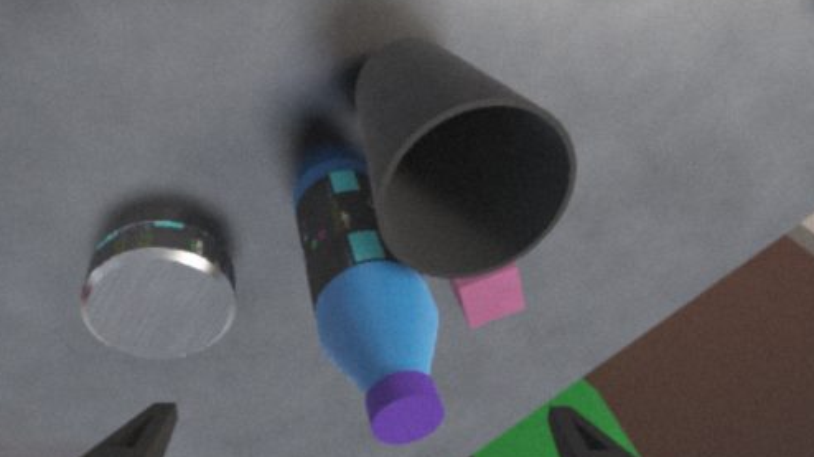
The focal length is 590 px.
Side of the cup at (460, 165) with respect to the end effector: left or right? Right
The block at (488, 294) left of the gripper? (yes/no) No
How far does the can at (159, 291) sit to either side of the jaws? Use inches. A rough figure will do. 5 inches to the left
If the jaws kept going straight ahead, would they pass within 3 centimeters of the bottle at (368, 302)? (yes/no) No
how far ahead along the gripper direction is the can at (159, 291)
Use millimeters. 192 millimeters
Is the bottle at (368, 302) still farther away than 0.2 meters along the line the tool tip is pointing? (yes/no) No
